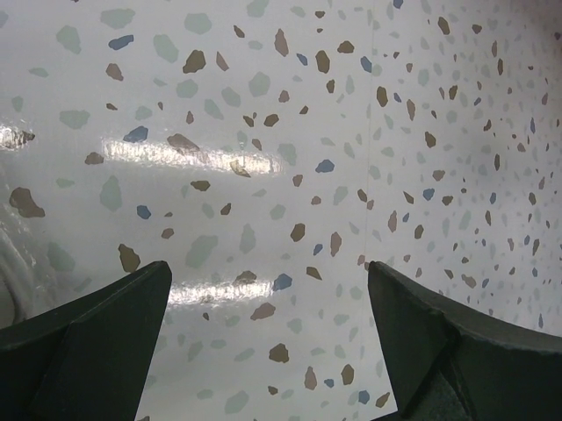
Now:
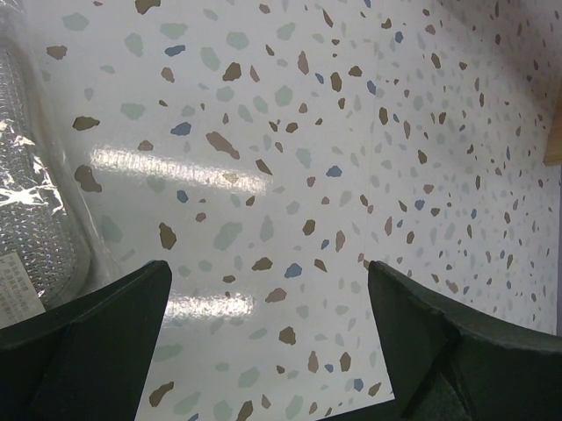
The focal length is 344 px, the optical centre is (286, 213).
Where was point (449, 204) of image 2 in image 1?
[463, 190]
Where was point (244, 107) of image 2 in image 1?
[212, 102]
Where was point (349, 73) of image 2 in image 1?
[339, 50]
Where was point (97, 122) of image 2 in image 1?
[32, 136]
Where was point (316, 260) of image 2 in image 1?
[308, 268]
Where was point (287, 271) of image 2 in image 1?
[275, 283]
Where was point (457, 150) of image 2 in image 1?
[471, 128]
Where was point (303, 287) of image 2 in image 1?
[294, 299]
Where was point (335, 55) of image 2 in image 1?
[319, 30]
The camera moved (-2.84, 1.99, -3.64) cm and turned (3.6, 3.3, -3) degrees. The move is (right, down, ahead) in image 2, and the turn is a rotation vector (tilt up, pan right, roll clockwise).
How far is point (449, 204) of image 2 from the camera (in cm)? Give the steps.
In image 1: (463, 190)
Lens distortion: small
Without the rotation = (463, 190) rotated by (-3.6, -3.3, 3) degrees = (439, 220)
Parallax in y = 220 − 204 = 16 px
Pixels from centre = 220 − 213 = 7 px
Depth = (focal length × move down − pixels from centre × move ahead) / parallax = (344 × 1.99 − 7 × (-3.64)) / 16 = (684.56 − (-25.48)) / 16 = 710.04 / 16 = 44.4 cm
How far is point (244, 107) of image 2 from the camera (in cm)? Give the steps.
In image 1: (212, 102)
Lens distortion: small
Without the rotation = (212, 102) rotated by (-3.6, -3.3, 3) degrees = (198, 120)
Parallax in x = 198 − 244 = -46 px
Pixels from centre = 198 − 286 = -88 px
Depth = (focal length × move right − pixels from centre × move ahead) / parallax = (344 × (-2.84) − (-88) × (-3.64)) / (-46) = (-976.96 − 320.32) / (-46) = -1297.28 / (-46) = 28.2 cm
